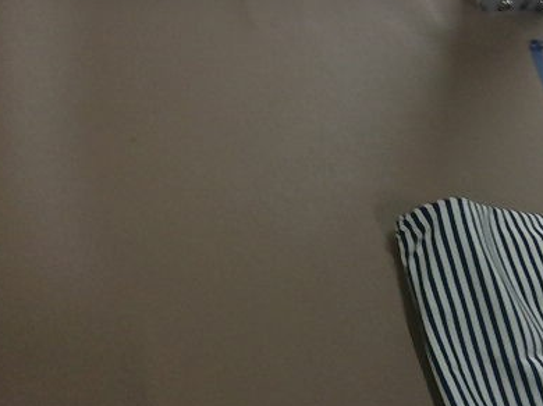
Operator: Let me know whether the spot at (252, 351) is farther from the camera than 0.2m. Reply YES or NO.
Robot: YES
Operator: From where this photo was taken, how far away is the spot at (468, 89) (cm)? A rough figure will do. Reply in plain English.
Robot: The range from the camera to the spot at (468, 89) is 42cm.
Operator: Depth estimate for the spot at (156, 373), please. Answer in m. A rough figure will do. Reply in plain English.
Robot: In camera coordinates, the spot at (156, 373) has a depth of 0.30m.
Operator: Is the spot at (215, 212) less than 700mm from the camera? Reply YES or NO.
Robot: YES
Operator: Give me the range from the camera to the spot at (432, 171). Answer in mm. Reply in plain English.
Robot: The estimated depth of the spot at (432, 171) from the camera is 382mm.
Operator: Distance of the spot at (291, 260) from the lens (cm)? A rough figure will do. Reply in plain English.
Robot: The depth of the spot at (291, 260) is 34cm.
